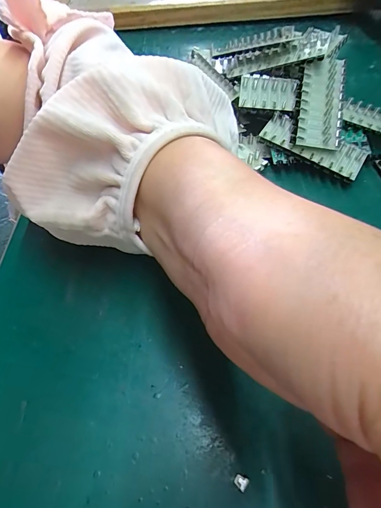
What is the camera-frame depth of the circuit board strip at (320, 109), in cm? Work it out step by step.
Opposite edges: (326, 58), (317, 148)
Actual size parallel to the image plane ≈ 7.1 cm
Size in the image = √((326 − 317)² + (148 − 58)²) = 90 px
Focal length ≈ 320 px
Depth = focal length × actual size / size in the image = 320 × 7.1 / 90 = 25.2 cm
